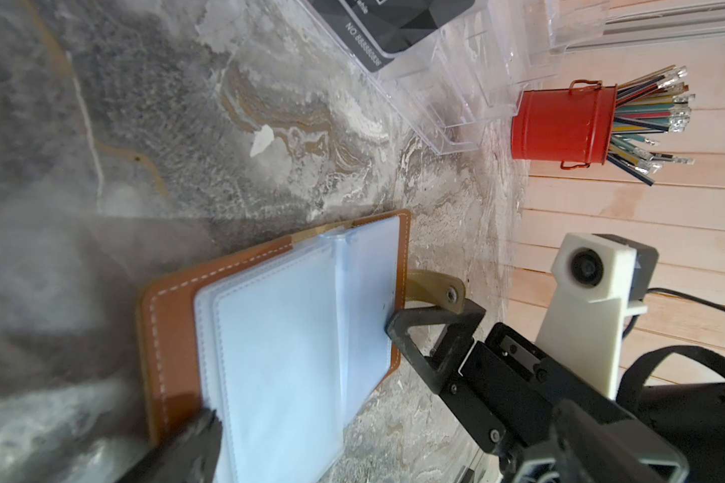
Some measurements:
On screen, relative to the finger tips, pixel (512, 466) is lower.
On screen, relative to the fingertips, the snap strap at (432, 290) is higher.
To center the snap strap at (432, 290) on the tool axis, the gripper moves 3.4 centimetres to the right and 4.6 centimetres down.
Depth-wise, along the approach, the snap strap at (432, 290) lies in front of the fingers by 12.1 centimetres.
